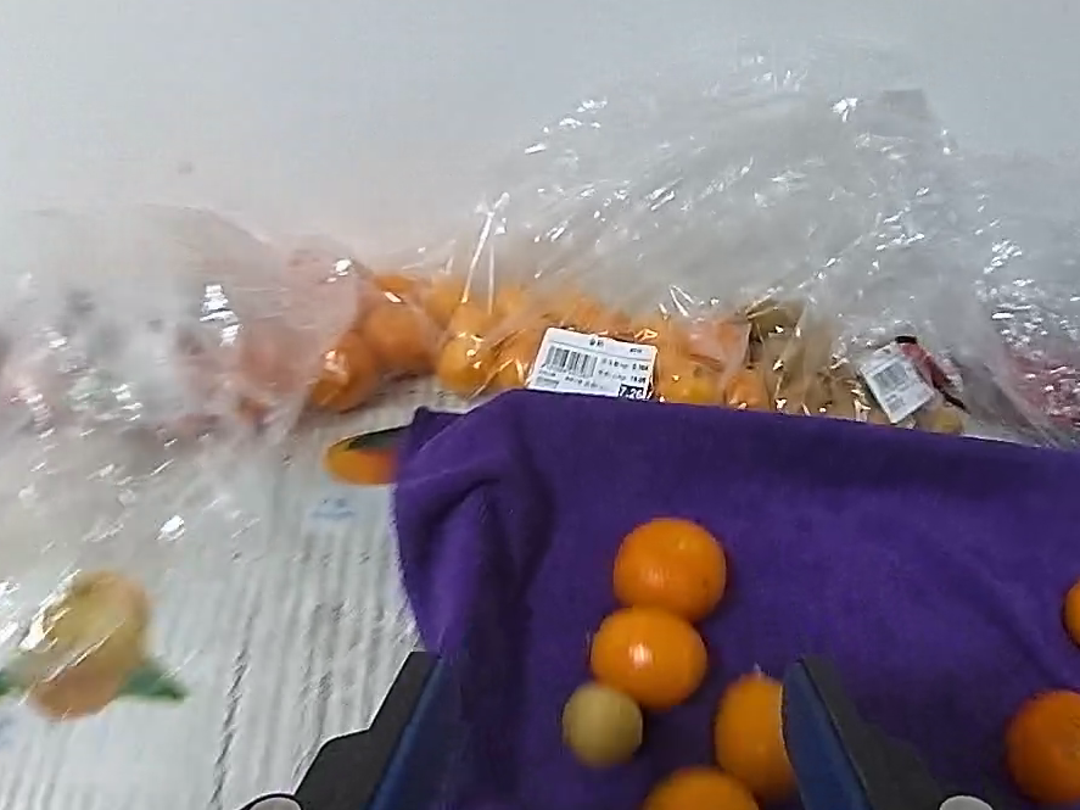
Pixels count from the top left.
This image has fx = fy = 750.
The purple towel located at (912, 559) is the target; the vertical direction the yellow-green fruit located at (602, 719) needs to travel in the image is up.
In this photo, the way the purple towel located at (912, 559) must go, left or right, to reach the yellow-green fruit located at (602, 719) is left.
